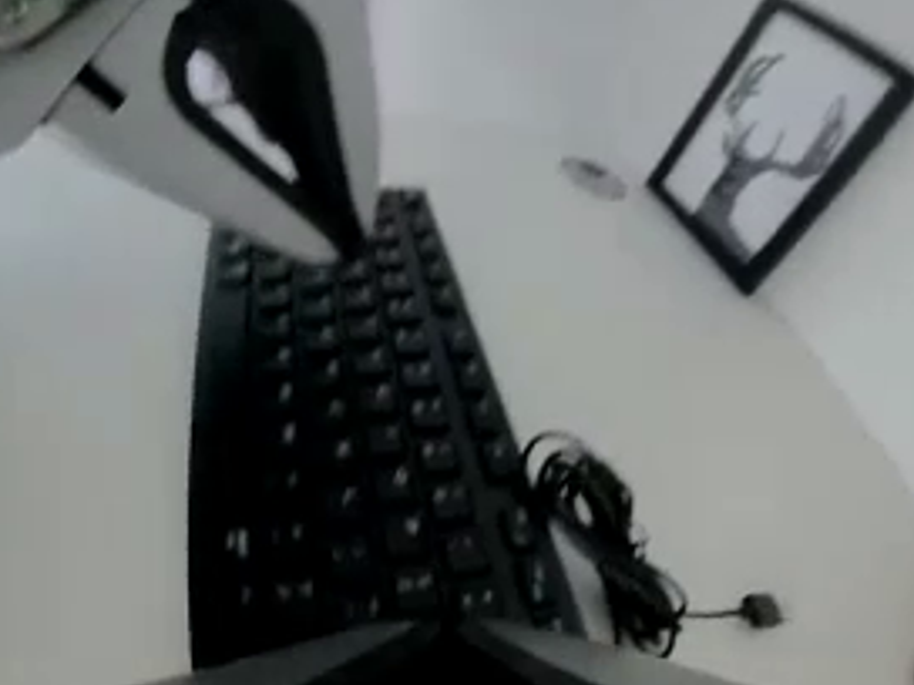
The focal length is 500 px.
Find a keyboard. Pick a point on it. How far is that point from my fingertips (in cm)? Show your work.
Where the fingertips would meet: pixel (417, 615), depth ≈ 10.7 cm
Keyboard: pixel (354, 421), depth ≈ 18.6 cm
Forward = object depth - fingertip depth = 18.6 - 10.7 = 7.9 cm
Right of the fingertips ≈ -2.8 cm
Down from the fingertips ≈ -3.7 cm
Straight-line distance = √(forward² + right² + down²) = √(7.9² + (-2.8)² + (-3.7)²) = 9.2 cm
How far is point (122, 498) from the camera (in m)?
0.17
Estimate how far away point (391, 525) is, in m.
0.16
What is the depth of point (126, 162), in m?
0.11
